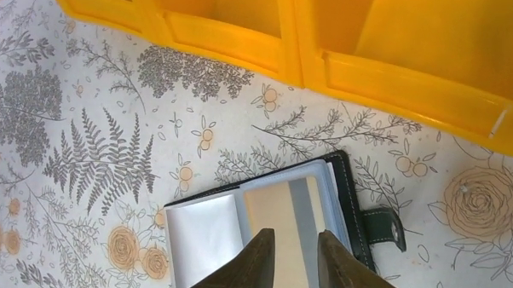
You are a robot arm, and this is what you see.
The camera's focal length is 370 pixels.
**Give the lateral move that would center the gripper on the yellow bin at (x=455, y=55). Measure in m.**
right: 0.091 m

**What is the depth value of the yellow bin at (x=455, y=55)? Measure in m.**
0.209 m

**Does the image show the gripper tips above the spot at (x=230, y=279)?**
yes

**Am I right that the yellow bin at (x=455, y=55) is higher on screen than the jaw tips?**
yes

